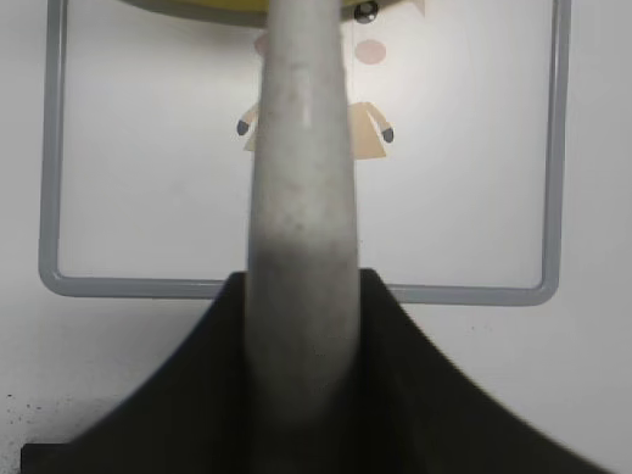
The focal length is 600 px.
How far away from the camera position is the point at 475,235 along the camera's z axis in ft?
0.87

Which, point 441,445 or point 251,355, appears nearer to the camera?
point 441,445

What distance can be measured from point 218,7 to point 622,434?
0.848ft

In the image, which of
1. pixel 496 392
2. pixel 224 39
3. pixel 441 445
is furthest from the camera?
pixel 496 392

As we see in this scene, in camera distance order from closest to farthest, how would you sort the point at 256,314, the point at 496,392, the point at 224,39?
the point at 256,314 < the point at 224,39 < the point at 496,392

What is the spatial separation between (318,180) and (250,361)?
2.9 cm

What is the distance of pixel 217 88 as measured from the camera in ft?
0.83

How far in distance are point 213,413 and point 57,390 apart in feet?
0.72

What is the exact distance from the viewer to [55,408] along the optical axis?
0.868 feet

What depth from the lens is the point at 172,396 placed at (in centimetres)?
7.8

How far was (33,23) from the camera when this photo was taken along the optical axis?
0.820 ft

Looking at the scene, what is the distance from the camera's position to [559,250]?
26.8 centimetres

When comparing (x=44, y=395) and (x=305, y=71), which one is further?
(x=44, y=395)

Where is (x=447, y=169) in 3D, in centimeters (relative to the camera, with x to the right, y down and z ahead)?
(5.8, -2.9, 26.2)

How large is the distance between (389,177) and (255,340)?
0.596 ft

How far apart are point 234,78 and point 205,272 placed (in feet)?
0.28

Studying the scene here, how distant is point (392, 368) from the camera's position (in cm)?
8.4

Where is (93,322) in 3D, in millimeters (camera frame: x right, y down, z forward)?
(-97, 37, 263)

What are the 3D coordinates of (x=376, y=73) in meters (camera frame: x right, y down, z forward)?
(0.027, -0.071, 0.256)

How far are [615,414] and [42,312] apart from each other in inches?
10.16

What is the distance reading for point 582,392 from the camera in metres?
0.28

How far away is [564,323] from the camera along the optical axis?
0.901ft

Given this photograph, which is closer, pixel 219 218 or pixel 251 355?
pixel 251 355
